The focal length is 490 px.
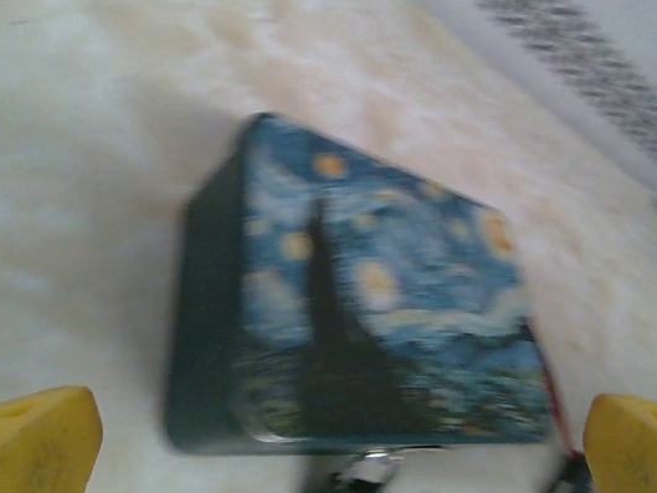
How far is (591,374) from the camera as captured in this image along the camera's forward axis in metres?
0.43

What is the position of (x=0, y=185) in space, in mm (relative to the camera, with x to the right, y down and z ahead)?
(-134, -25, 200)

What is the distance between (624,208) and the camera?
680mm

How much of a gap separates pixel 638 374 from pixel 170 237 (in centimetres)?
49.1

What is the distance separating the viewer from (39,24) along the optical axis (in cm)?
24.0

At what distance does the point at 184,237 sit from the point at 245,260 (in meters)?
0.08

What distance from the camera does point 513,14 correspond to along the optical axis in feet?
1.79

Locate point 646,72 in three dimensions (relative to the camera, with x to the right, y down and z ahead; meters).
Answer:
(0.410, -0.224, 0.611)

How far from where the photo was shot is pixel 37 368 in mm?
183

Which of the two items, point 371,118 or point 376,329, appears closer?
point 376,329

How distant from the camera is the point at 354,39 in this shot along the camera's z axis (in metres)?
0.41

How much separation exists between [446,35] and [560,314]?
1.070ft

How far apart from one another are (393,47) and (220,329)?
0.37 m

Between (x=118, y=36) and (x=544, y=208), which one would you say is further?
(x=544, y=208)

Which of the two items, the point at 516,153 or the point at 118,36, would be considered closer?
the point at 118,36

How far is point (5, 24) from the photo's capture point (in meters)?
0.23

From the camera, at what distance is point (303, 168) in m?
0.20

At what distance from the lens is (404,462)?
0.882 feet

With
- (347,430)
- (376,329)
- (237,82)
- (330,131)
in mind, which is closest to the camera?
(347,430)

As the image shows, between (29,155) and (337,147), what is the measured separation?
134 mm

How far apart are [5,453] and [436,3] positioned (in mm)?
571

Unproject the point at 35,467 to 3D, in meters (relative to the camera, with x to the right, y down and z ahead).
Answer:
(-0.046, 0.035, 0.078)

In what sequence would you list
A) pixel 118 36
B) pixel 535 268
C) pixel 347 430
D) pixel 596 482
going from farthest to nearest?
pixel 535 268
pixel 118 36
pixel 347 430
pixel 596 482
